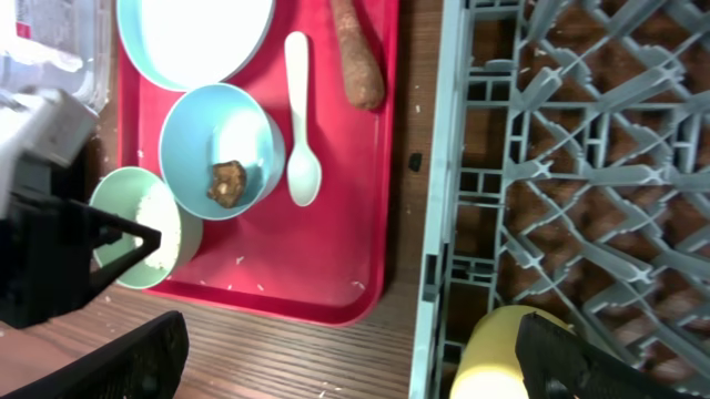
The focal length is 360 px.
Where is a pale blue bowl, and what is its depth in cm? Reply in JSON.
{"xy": [220, 129], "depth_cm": 35.1}
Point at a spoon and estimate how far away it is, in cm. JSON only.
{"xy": [304, 172], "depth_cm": 33.3}
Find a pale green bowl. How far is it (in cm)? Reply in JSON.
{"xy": [129, 182], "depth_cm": 36.3}
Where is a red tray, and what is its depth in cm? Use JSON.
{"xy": [286, 264], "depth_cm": 34.9}
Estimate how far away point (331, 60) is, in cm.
32.5
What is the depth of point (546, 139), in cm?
27.2
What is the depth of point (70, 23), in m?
0.370
